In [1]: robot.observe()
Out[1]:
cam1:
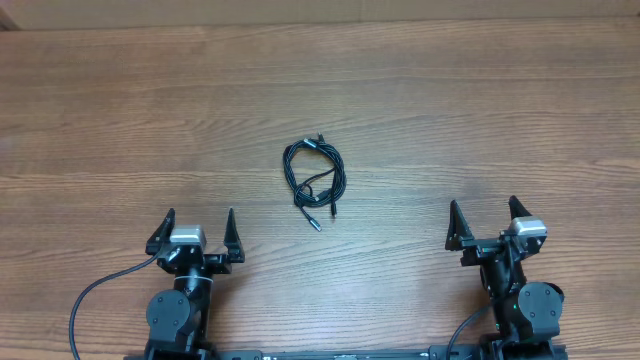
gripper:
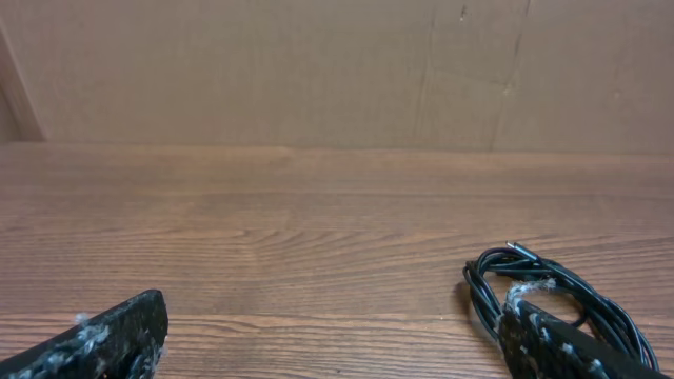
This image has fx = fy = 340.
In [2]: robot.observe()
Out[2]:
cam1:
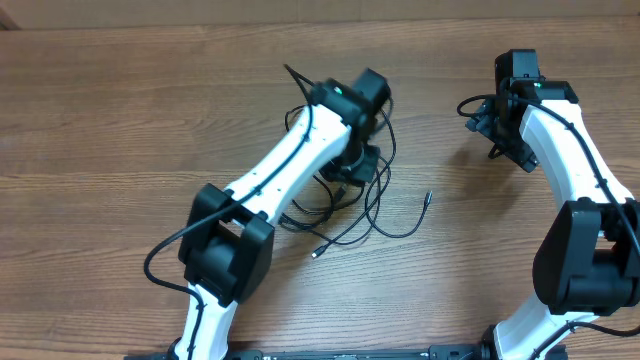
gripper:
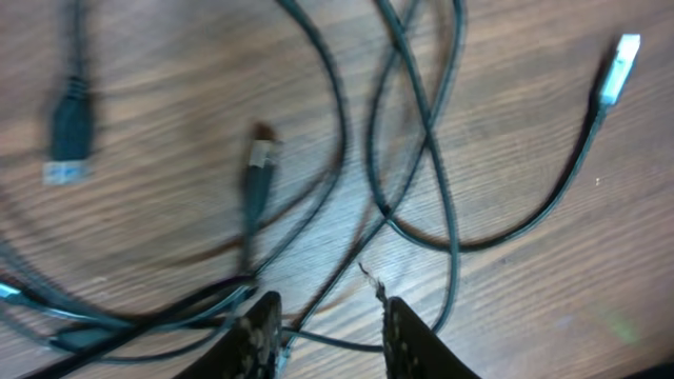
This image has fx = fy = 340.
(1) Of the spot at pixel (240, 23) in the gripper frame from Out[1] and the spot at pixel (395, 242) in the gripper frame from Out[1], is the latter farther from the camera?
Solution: No.
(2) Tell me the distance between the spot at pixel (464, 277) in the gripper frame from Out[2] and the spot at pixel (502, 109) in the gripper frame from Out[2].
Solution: 10.9 cm.
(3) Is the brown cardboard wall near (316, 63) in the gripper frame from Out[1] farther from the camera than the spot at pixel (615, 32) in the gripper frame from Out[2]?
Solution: Yes.
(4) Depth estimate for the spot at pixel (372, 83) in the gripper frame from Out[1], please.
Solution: 55.9 cm.
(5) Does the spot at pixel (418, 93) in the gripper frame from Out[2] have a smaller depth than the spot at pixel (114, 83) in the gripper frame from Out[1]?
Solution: Yes.
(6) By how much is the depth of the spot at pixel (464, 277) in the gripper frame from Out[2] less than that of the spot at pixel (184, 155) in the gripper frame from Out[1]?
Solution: 35.0 cm.
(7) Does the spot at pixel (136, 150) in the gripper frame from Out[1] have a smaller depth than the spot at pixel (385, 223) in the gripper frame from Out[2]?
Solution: No.
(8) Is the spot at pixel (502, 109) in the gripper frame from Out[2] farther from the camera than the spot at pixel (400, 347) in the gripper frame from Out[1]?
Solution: No.
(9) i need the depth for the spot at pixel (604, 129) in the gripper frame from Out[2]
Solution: 18.6 cm.
